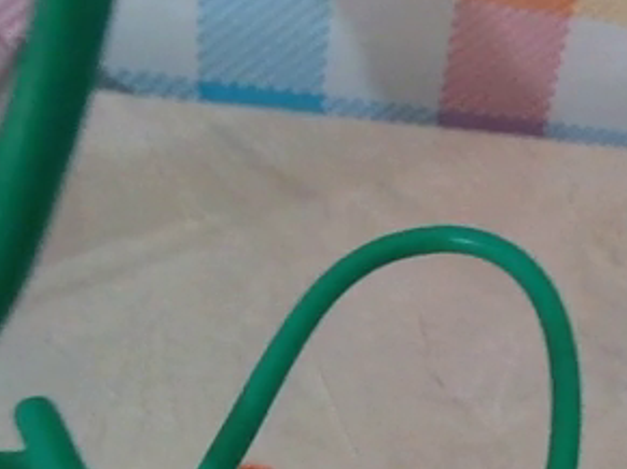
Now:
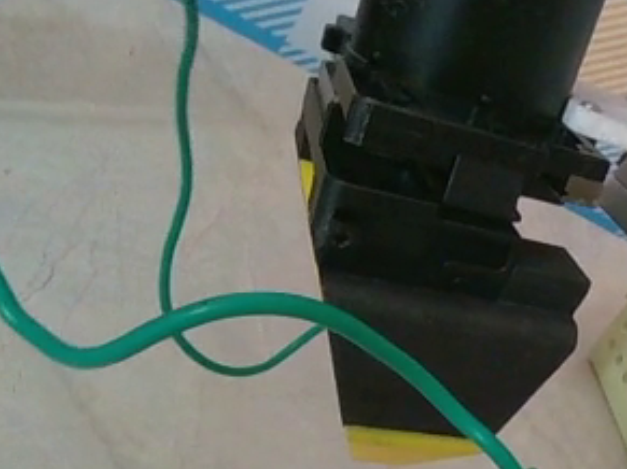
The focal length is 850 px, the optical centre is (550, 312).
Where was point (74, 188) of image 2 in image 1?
[117, 332]
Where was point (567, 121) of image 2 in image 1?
moved
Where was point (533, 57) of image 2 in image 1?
moved
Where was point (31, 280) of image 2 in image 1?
[83, 446]
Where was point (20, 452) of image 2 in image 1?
out of view
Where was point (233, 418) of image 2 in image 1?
out of view
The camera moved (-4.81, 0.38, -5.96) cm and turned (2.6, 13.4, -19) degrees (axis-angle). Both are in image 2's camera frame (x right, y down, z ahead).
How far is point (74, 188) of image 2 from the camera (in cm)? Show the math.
In image 1: (117, 332)
Lens distortion: small
With the camera's turn undone = (117, 332) rotated by (-2.6, -13.4, 19) degrees = (-154, 174)
Disparity in x = -154 - 74 = -228 px
Pixels from centre = -154 - 550 = -704 px
Depth = (focal length · move right - pixels from centre · move ahead) / disparity = (850 · (-4.81) - (-704) · (-5.96)) / (-228) = (-4088.5 - 4195.84) / (-228) = -8284.34 / (-228) = 36.3 cm
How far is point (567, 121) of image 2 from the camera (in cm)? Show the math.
In image 1: it moved, so can't triangulate
Depth by eye ≈ 20.9 cm
